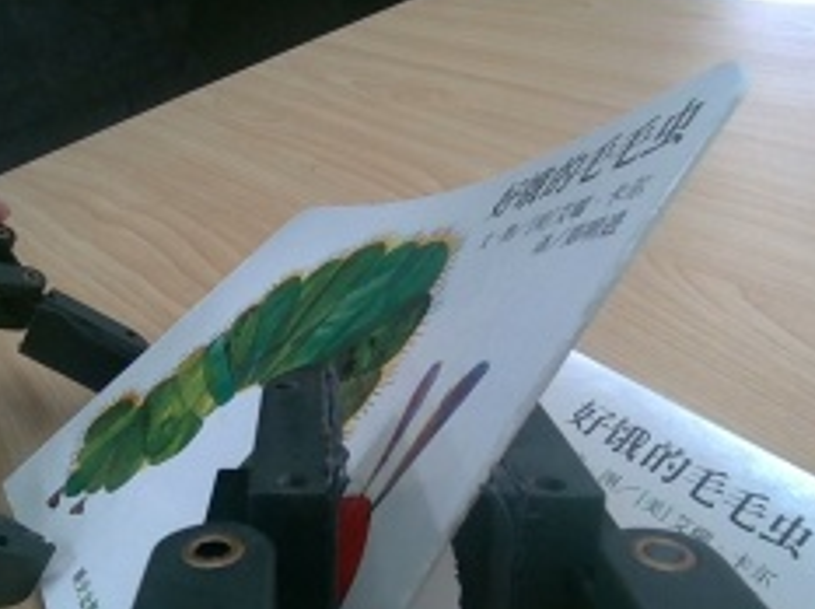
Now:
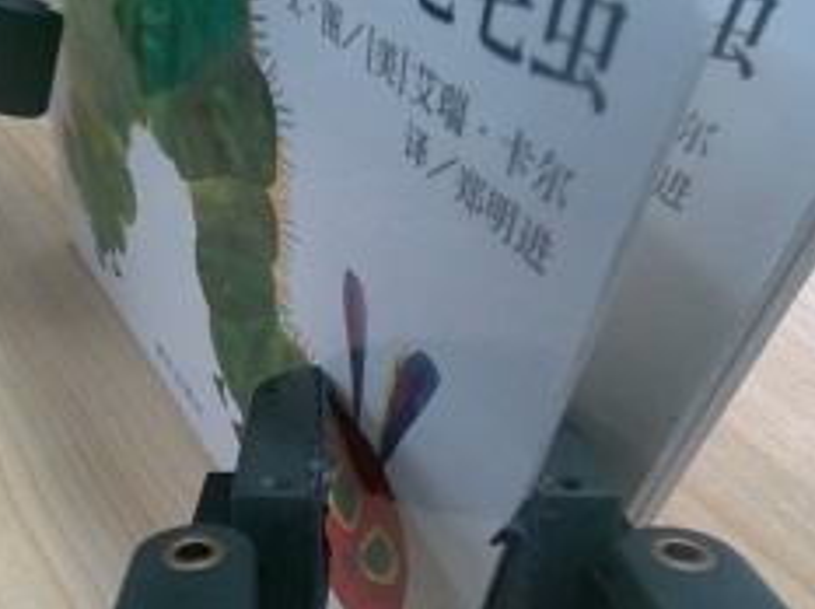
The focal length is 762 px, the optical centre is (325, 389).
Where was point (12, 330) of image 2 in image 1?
hidden
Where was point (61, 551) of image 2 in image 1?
out of view
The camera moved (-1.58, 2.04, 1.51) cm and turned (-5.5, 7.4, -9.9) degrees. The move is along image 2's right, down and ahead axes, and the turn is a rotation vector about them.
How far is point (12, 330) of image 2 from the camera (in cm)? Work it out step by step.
In image 1: hidden, so can't triangulate
Estimated depth ~ 20.3 cm
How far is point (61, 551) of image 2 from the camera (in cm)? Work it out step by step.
In image 1: out of view, so can't triangulate
Estimated depth ~ 15.6 cm
